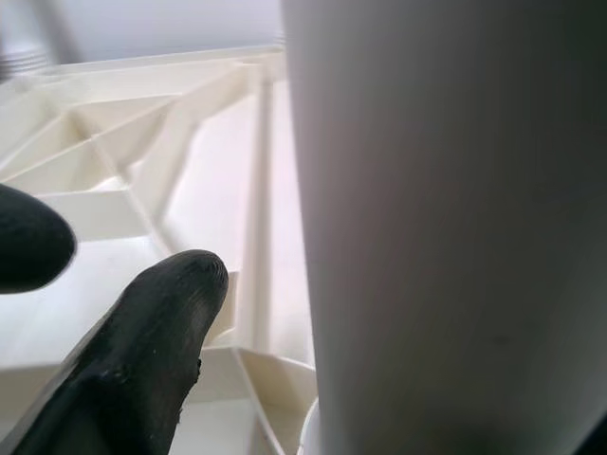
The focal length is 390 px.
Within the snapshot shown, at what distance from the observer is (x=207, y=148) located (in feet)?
1.070

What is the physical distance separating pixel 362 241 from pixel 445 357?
18mm

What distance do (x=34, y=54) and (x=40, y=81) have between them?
1.69 inches

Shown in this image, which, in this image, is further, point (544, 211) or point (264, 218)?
point (264, 218)

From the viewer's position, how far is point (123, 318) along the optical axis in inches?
2.66

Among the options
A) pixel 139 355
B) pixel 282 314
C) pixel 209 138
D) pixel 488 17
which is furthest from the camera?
pixel 209 138

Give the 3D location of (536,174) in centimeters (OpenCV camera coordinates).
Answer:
(2.1, -0.4, 3.5)

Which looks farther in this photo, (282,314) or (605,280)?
(282,314)

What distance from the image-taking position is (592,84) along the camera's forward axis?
30mm

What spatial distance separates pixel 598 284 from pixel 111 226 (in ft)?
0.794

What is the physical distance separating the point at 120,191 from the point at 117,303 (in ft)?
0.650

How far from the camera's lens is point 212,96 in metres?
0.413

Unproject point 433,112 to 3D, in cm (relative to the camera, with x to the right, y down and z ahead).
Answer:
(1.1, -1.0, 3.4)

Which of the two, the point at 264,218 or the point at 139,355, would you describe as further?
the point at 264,218

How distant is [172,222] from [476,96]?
22.6cm

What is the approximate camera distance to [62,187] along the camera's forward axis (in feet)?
0.894

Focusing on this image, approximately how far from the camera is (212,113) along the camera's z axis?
38.3 cm

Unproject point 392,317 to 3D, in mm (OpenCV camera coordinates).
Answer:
(10, 11, 43)

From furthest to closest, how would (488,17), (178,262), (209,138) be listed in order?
(209,138) → (178,262) → (488,17)

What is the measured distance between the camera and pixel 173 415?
65mm

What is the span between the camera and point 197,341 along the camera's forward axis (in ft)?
0.246

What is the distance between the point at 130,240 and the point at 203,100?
22.5 cm

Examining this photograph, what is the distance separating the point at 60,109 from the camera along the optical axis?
0.397m
